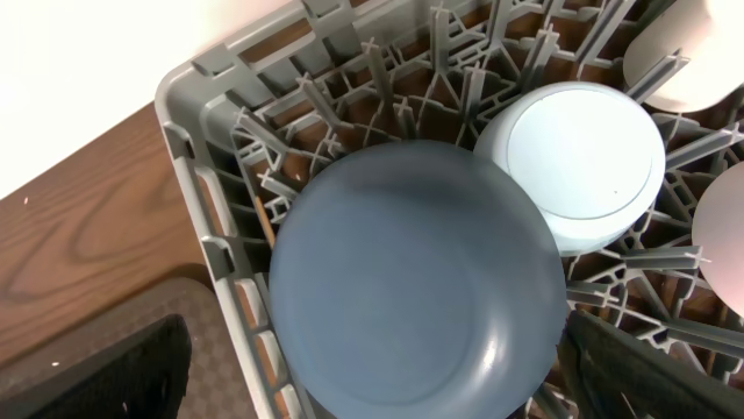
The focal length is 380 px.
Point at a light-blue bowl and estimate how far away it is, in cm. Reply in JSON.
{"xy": [419, 279], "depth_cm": 20.7}
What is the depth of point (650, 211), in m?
0.275
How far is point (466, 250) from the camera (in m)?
0.199
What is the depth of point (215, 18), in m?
0.352
